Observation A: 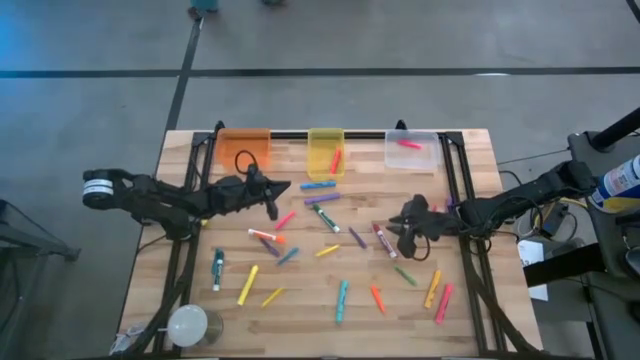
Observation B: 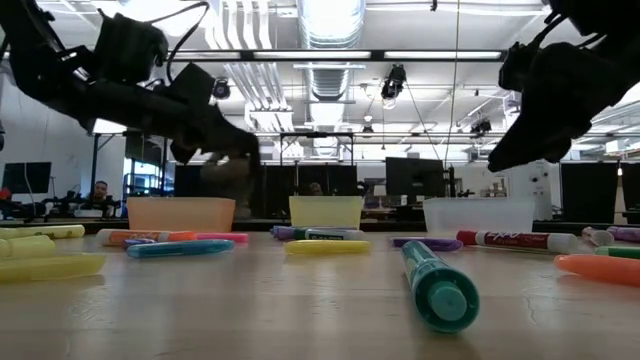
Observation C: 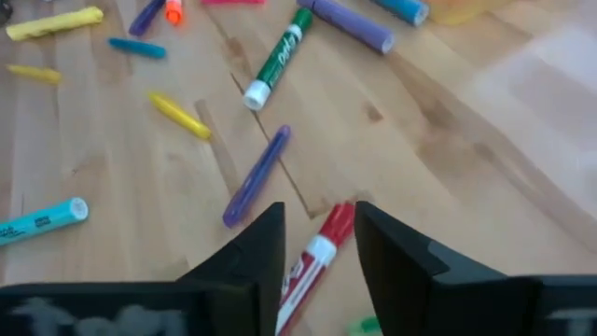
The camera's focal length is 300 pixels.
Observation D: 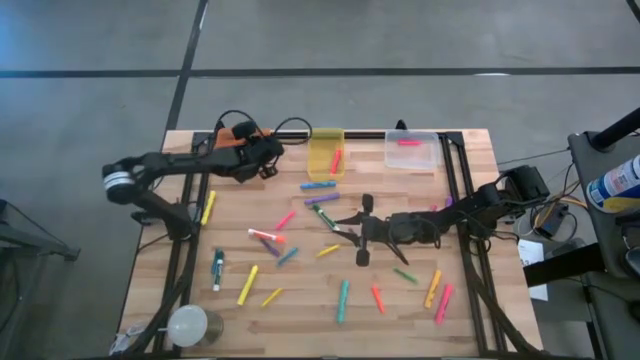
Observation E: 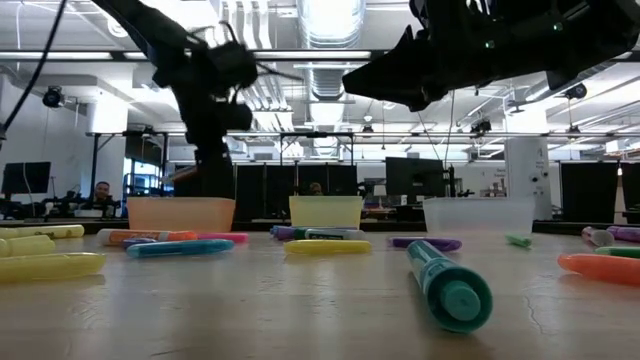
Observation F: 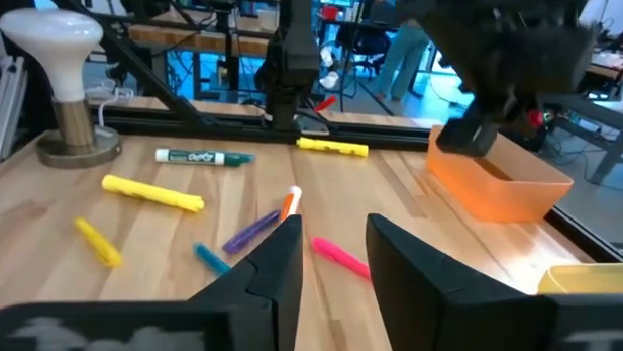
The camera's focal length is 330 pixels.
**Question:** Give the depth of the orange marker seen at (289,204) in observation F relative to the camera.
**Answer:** Approx. 38.8 cm

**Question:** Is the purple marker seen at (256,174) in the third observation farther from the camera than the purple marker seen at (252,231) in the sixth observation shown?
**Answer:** No

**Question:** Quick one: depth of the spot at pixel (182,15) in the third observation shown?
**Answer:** Approx. 35.4 cm

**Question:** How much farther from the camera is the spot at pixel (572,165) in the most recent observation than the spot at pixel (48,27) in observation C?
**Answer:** 252.0 cm

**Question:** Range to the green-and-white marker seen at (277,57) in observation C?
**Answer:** Approx. 26.6 cm

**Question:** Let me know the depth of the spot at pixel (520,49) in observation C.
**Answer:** Approx. 24.2 cm

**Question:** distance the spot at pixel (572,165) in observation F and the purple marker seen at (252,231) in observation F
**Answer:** Approx. 348.1 cm

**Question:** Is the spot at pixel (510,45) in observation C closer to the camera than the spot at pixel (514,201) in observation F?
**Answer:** Yes

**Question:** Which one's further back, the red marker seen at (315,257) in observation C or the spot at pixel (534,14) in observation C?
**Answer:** The spot at pixel (534,14) in observation C

